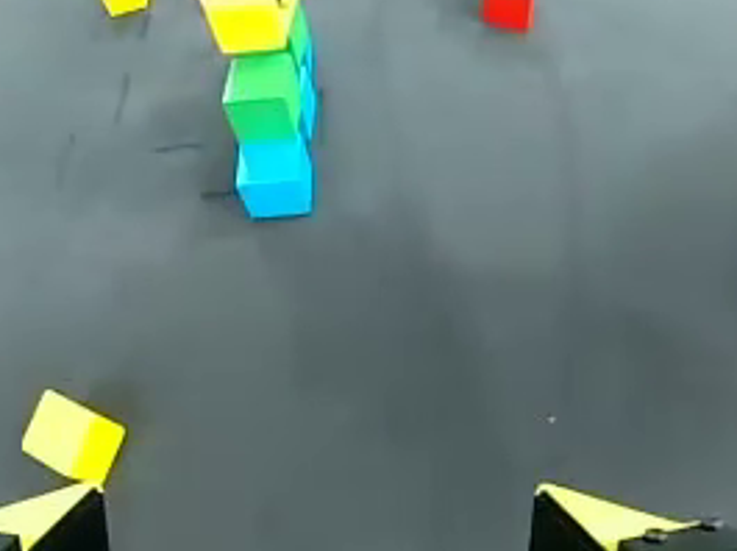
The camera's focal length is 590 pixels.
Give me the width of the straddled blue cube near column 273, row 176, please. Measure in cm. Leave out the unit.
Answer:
3.5
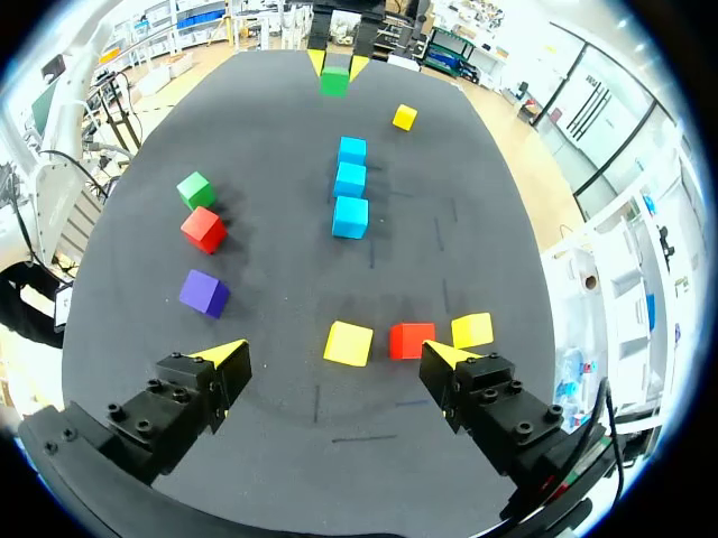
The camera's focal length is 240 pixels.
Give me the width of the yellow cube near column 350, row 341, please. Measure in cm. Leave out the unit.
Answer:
3.3
